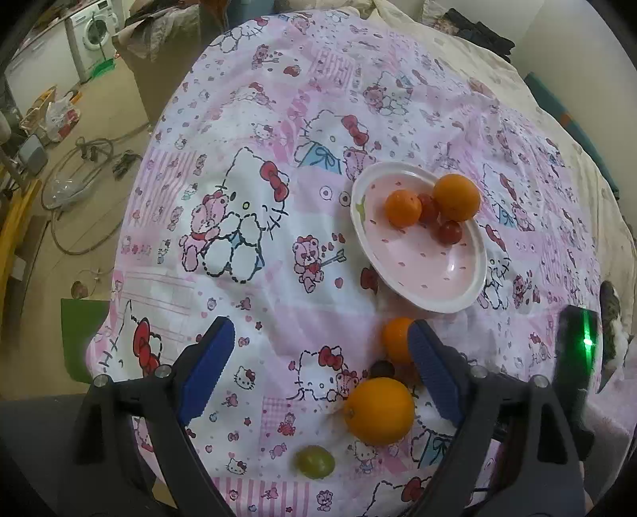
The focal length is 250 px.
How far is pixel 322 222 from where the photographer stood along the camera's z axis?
0.796 ft

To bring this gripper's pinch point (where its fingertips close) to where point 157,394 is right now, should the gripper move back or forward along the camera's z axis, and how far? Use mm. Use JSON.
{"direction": "back", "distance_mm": 75}

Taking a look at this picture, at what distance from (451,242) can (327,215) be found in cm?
16.4

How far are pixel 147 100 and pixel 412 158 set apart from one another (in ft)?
2.77

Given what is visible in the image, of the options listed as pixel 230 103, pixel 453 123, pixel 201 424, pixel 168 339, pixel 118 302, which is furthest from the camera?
pixel 453 123

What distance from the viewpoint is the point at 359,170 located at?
292mm

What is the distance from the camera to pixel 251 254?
20.3 cm

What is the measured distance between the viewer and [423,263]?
0.885 ft

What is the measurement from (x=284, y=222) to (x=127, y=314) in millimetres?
187

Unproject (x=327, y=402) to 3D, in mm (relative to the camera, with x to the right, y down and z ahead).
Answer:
(7, 128, 186)

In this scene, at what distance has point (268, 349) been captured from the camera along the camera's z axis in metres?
0.19

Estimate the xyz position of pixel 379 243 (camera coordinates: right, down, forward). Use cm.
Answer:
(6.5, -1.3, 26.2)

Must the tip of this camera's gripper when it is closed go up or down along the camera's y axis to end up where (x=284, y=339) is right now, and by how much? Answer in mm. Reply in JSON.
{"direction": "down", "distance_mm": 36}

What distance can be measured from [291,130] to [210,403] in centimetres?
30.6

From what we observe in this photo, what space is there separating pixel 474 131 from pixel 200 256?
54.4 centimetres

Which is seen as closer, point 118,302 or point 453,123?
point 118,302

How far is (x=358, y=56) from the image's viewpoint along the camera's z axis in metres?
0.39

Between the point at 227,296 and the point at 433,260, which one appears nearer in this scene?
the point at 227,296

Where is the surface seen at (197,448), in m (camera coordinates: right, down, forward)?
(-0.099, 0.156, 0.133)

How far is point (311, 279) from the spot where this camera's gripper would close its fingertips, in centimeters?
9.2

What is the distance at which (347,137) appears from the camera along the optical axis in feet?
1.00

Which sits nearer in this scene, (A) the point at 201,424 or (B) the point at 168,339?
(A) the point at 201,424

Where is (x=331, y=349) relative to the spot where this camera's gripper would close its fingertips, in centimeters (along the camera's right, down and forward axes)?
(1.0, 4.9, 7.7)

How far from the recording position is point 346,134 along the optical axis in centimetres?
30.5

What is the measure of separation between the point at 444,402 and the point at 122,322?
0.895 ft

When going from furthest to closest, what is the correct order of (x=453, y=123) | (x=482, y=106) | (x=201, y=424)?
1. (x=482, y=106)
2. (x=453, y=123)
3. (x=201, y=424)

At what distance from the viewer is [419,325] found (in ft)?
0.34
